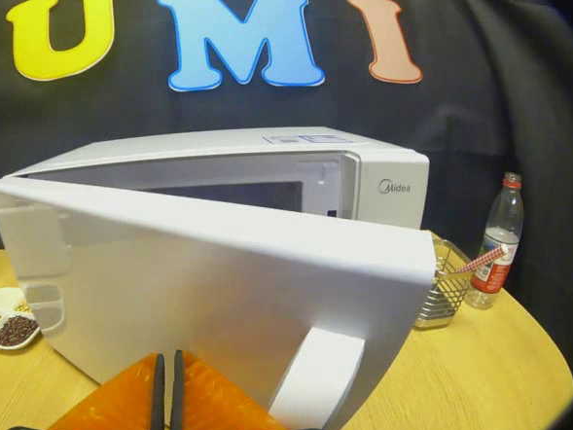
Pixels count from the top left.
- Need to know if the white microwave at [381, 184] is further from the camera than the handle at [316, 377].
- yes
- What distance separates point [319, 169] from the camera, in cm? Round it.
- about 25 centimeters
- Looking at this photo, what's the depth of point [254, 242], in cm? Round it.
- about 11 centimeters
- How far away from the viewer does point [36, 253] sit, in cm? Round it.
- about 18 centimeters
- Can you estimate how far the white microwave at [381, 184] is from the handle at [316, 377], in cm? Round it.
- about 19 centimeters
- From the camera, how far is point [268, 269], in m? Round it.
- about 0.11 meters
